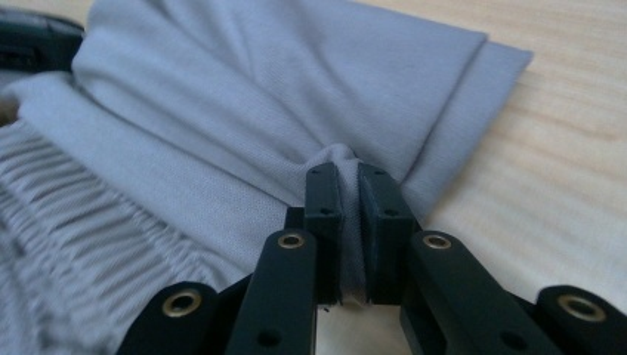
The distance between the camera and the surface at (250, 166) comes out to 11.9 cm.
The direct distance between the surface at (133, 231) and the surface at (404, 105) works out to 11.4 cm.
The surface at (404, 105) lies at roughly 11.2 cm from the camera.
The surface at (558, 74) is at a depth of 13.0 cm.
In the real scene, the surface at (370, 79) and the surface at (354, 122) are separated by 2.4 cm, point to point.
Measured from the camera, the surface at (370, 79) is 12.9 cm away.
